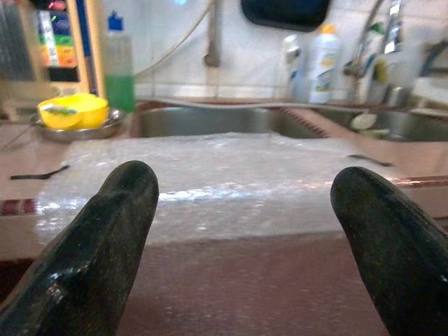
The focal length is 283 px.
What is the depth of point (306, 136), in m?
0.680
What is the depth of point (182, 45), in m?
0.792
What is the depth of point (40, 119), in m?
0.468
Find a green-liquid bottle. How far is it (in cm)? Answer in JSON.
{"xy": [118, 67], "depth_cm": 61.0}
